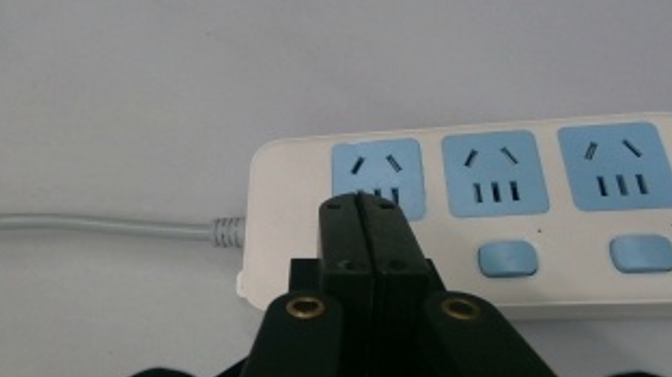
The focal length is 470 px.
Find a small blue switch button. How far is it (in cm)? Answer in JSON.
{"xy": [642, 253], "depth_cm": 14.6}
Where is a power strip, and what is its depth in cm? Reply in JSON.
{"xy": [569, 212], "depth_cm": 15.7}
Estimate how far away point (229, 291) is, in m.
0.20
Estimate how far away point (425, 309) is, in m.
0.07
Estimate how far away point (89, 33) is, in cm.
27.6
